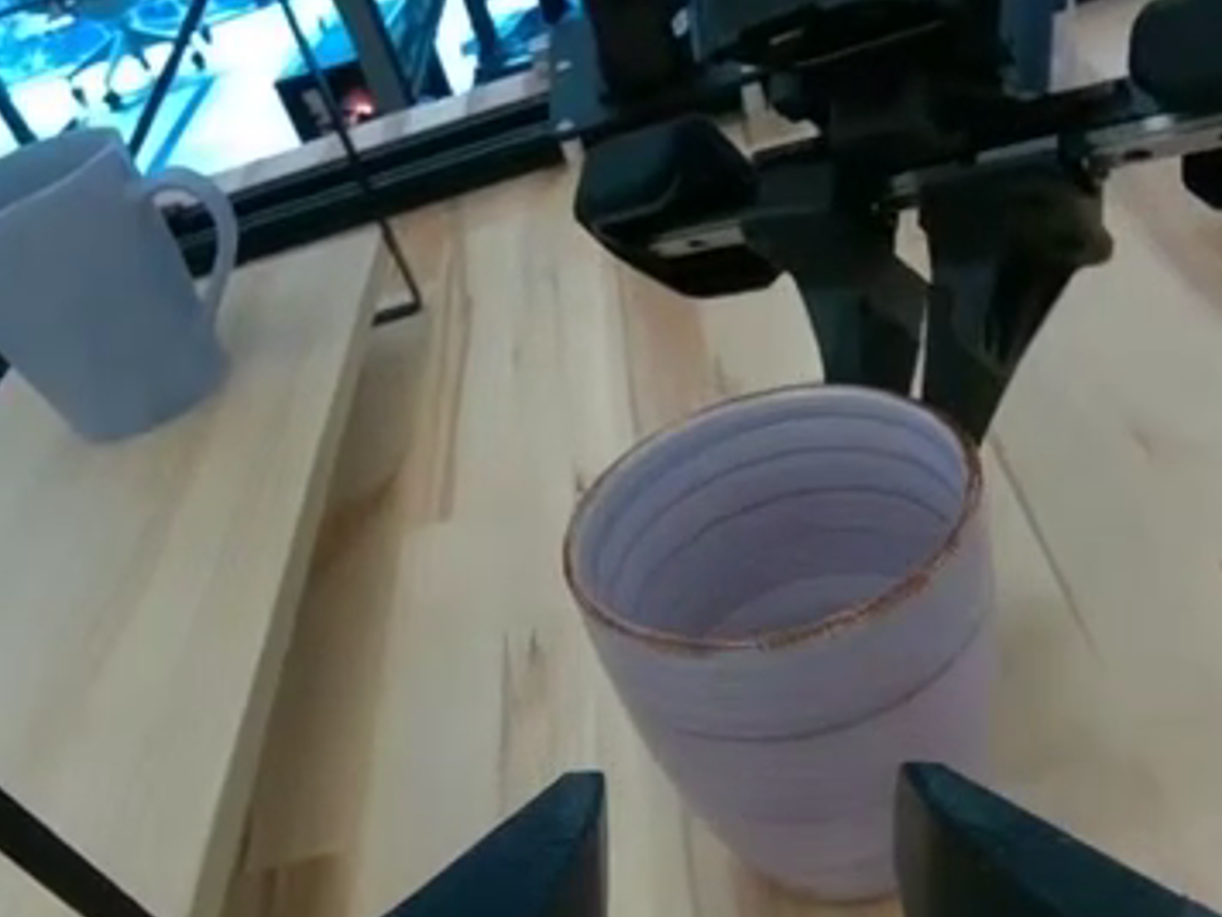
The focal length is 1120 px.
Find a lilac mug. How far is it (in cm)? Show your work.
Location: (780, 530)
Edge pixels: (756, 396), (821, 894)
Size in the image = sqrt((821 - 756)^2 + (894 - 396)^2) = 502 px
Actual size: about 11.6 cm
Depth = focal length * actual size / size in the image = 1120 * 11.6 / 502 = 25.9 cm
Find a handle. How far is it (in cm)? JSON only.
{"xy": [176, 180], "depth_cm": 42.4}
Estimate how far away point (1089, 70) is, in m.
0.559
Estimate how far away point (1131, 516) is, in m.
0.339
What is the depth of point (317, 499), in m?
0.400
